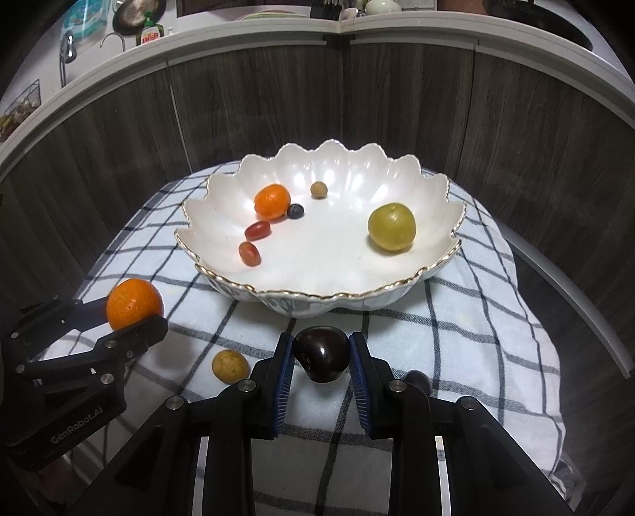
- check: width of the dark plum at (322, 352) < 4 centimetres? Reply YES or NO.
- YES
- Of the little tan fruit at (318, 188) and the small yellow fruit at (230, 366), which has the smaller depth?
- the small yellow fruit
- I'm wondering how far the white scalloped bowl at (419, 274) is from the yellow-green plum at (392, 227). Round it. Write numbers in words.
- eight centimetres
- How much distance separates the camera from the smaller mandarin at (272, 201)? Round it. Write numbers in words.
- twenty-seven centimetres
- For the blueberry at (295, 211) and the dark plum at (322, 352), which is farther from the camera?
- the blueberry
